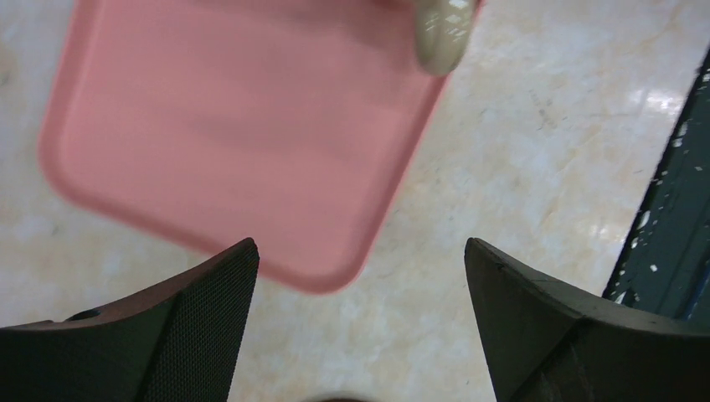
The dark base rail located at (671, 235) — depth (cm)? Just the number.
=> 26.7
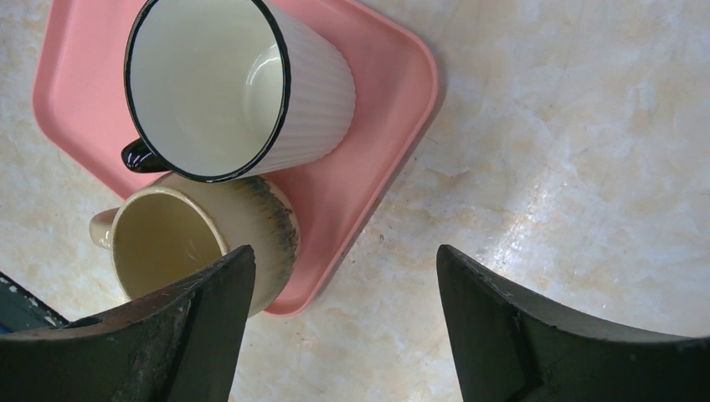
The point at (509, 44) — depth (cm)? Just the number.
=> 20.5
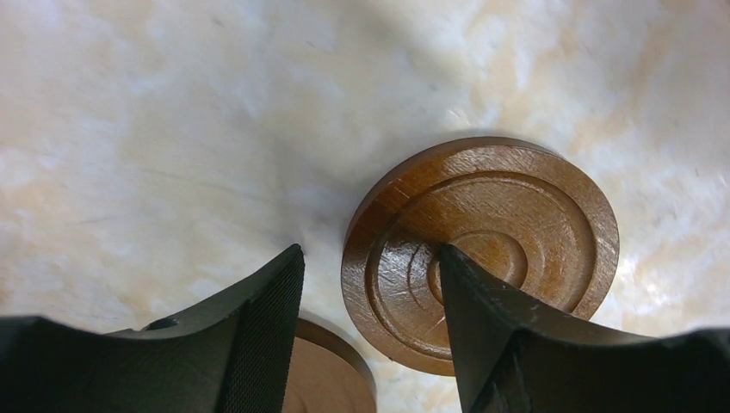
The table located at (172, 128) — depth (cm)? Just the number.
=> 13.2
